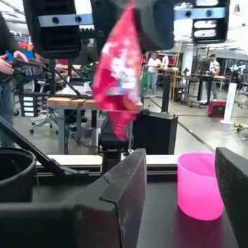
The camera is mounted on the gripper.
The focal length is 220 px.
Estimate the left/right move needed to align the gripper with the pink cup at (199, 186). 8.0 centimeters to the right to line up with the pink cup at (199, 186).
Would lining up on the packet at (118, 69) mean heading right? no
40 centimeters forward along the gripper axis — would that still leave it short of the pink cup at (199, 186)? no
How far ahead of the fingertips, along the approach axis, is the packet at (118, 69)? That'd be 1.5 centimeters.
